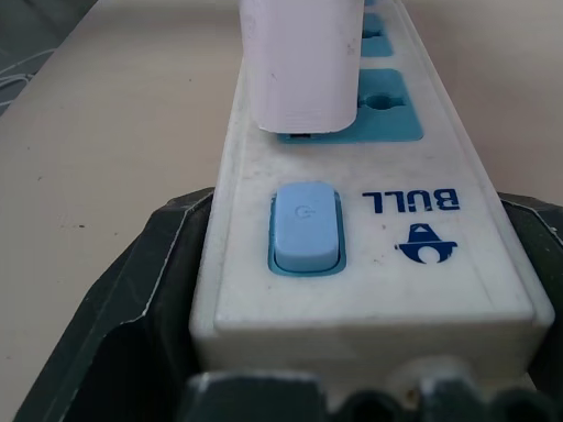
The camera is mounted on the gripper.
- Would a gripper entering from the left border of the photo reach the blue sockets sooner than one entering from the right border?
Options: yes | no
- no
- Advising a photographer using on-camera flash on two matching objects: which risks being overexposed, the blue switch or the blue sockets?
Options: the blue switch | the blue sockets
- the blue switch
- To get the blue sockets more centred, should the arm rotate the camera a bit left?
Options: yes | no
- no
